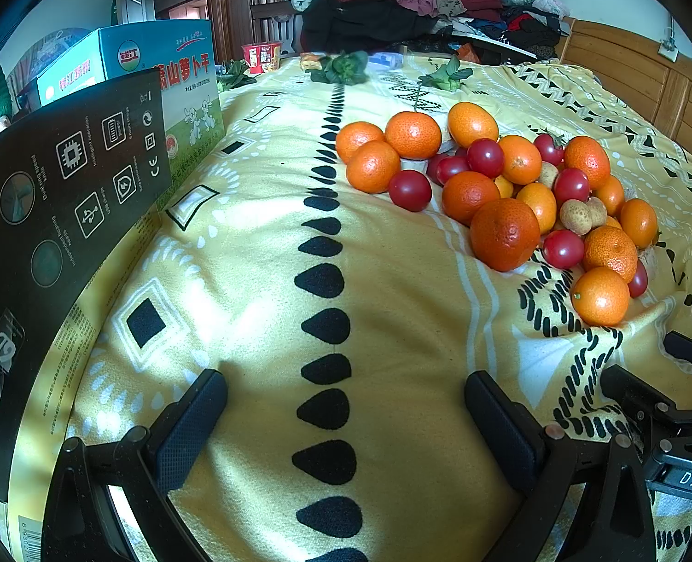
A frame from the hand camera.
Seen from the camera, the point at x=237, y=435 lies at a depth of 2.9 in.
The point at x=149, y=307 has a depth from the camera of 4.1 in.
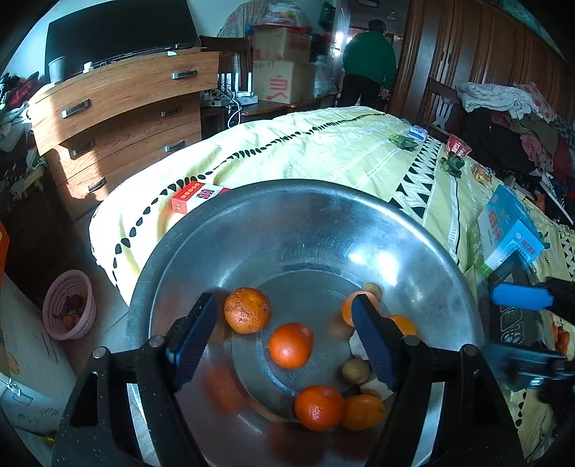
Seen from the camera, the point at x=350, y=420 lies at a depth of 4.7 in.
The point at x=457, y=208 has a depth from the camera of 17.2 in.
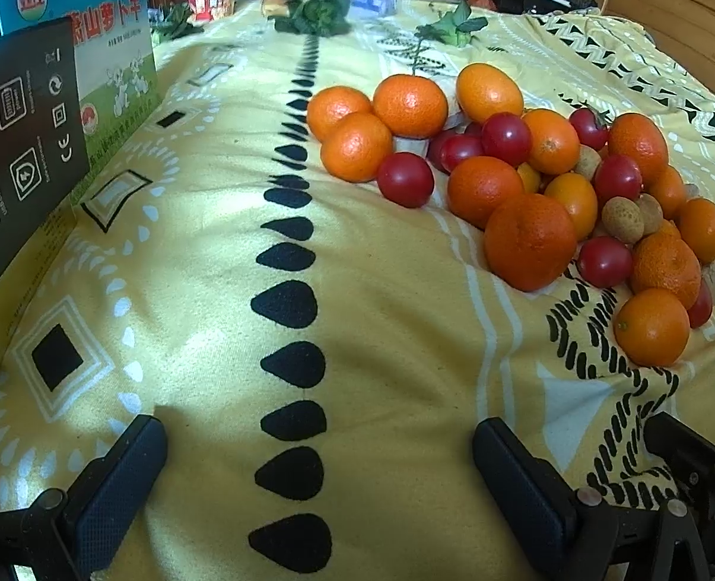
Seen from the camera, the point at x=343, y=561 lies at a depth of 2.5 in.
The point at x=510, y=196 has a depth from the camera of 5.7 in.
